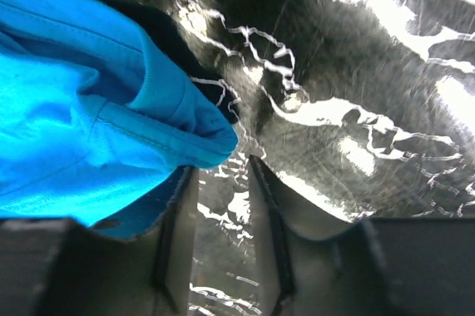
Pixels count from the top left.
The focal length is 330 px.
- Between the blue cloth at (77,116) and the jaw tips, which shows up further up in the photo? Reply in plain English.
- The blue cloth at (77,116) is further up in the photo.
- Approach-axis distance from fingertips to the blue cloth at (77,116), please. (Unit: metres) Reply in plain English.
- That'd be 0.009 metres.
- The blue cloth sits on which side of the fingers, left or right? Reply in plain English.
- I'm going with left.
